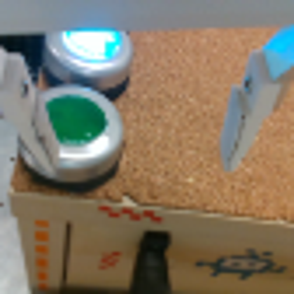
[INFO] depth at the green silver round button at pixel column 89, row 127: 23.7 cm
